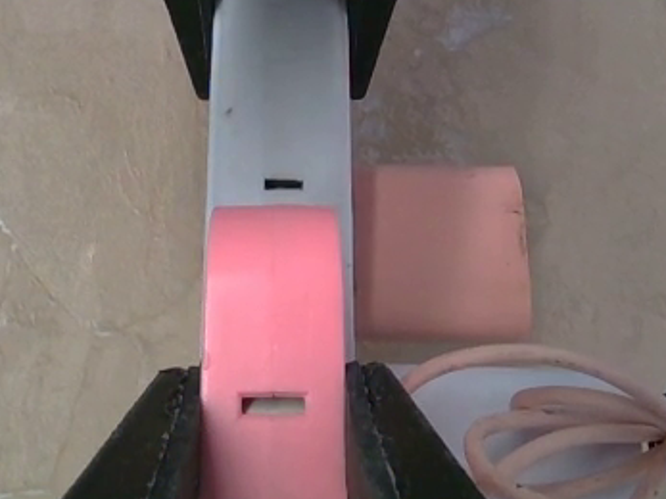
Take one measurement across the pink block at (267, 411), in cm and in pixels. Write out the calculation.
True span: about 1.6 cm
Endpoints: (202, 411), (342, 411)
Span in the image = 342 - 202 = 140 px
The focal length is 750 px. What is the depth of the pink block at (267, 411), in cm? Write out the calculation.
Depth = focal length * true span / span in the image = 750 * 1.6 / 140 = 8.6 cm
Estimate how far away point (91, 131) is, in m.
0.244
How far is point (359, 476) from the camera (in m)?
0.077
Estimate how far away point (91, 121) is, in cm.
24.5
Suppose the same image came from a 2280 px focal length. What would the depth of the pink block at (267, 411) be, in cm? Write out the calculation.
Depth = focal length * true span / span in the image = 2280 * 1.6 / 140 = 26.1 cm
